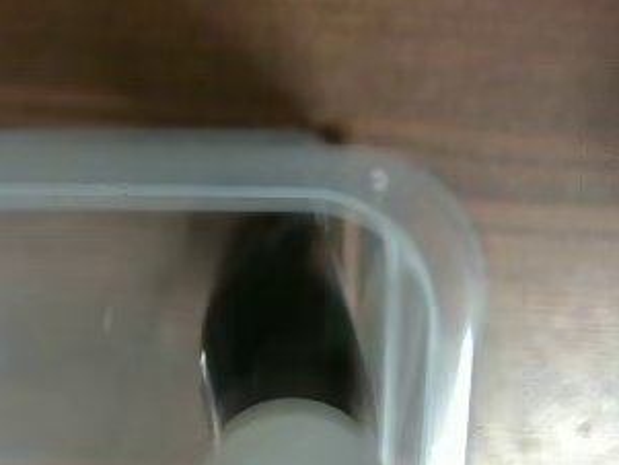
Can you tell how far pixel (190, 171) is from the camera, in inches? around 7.5 inches
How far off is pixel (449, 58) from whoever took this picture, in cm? around 18.4 centimeters
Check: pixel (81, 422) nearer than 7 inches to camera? no
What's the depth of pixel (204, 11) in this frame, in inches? around 7.1 inches
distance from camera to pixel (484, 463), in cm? around 22.2 centimeters
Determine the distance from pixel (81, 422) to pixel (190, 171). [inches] around 3.8 inches
